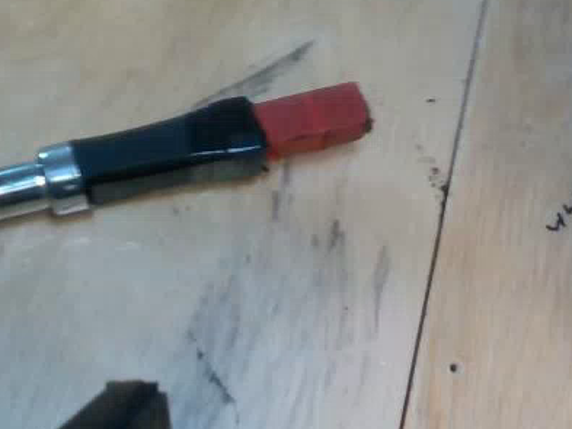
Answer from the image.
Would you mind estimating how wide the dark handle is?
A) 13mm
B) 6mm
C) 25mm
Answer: C) 25mm
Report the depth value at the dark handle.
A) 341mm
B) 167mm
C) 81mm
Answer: A) 341mm
